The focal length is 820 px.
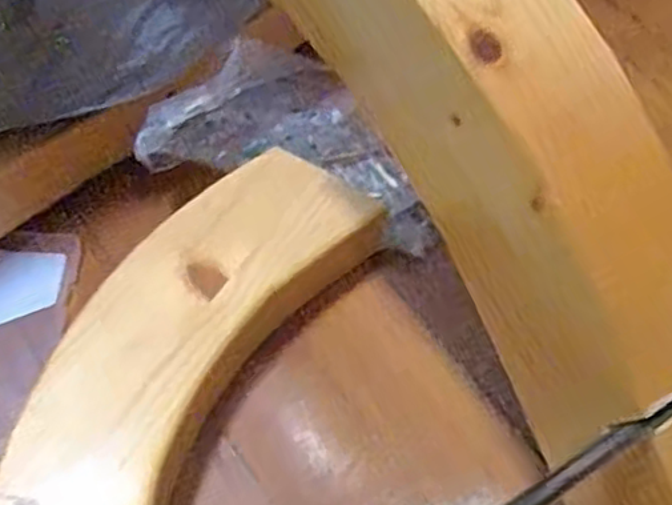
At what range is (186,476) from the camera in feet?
1.949

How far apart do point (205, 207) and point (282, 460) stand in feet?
0.651

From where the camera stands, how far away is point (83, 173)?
0.650m

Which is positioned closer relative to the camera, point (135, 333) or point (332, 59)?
point (135, 333)

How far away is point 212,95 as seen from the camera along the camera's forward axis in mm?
609

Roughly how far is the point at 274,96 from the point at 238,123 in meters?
0.037

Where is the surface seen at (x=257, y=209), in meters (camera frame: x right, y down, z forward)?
(-0.061, -0.033, 0.626)

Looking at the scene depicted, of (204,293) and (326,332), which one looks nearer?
(204,293)

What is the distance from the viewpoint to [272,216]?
623 mm

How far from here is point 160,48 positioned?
0.600 metres

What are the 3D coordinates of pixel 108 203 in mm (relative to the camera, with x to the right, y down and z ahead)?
(-193, -42, 681)

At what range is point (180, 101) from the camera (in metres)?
0.603

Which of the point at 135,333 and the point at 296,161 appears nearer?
the point at 135,333

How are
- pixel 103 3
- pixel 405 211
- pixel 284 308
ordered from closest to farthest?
1. pixel 103 3
2. pixel 284 308
3. pixel 405 211

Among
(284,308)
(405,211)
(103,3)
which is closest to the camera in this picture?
(103,3)

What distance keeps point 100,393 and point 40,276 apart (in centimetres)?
15.9

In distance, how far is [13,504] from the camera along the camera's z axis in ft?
1.662

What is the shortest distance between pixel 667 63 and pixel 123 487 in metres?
0.752

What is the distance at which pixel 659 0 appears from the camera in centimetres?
93.4

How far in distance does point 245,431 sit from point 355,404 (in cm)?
8.6

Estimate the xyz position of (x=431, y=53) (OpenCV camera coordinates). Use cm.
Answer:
(7.9, -16.6, 68.4)

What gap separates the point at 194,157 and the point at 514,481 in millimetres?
342

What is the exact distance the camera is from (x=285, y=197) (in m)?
0.632
